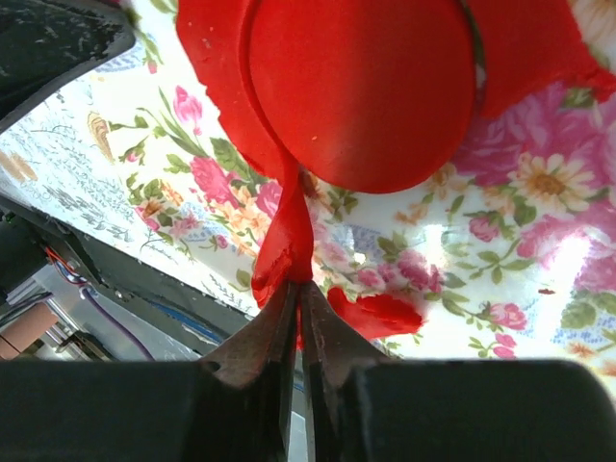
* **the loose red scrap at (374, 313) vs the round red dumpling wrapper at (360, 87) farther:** the loose red scrap
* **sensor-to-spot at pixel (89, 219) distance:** 329 mm
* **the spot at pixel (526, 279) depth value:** 116 mm
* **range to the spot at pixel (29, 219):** 414 mm
